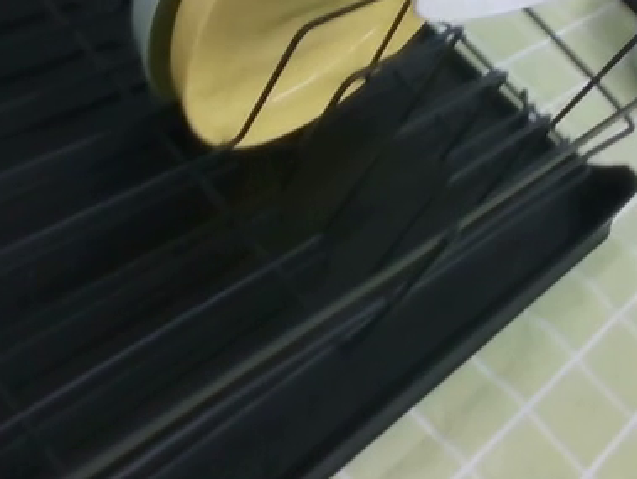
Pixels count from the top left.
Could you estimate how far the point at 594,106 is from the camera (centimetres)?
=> about 61.1 centimetres
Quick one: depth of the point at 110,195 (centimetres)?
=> about 43.2 centimetres
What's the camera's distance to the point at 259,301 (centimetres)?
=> about 42.4 centimetres
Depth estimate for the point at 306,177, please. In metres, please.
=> about 0.478 metres
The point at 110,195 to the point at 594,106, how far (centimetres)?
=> about 31.8 centimetres
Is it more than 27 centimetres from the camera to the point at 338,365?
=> yes
